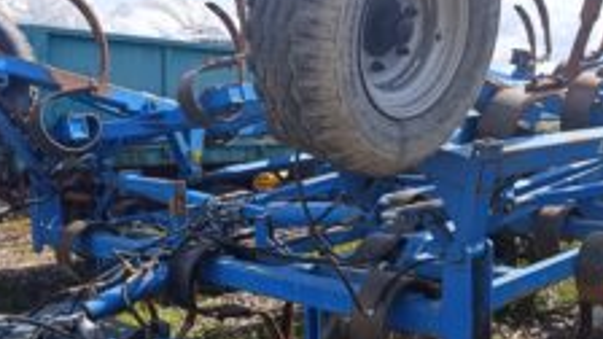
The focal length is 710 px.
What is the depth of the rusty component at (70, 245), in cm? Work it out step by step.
Edges: (78, 219), (74, 278)
Real size ~ 31.5 cm
Size in pixels = sqrt((78 - 74)**2 + (278 - 219)**2) = 59 px
Distance from the camera = focal length * real size / size in pixels = 710 * 31.5 / 59 = 379.1 cm
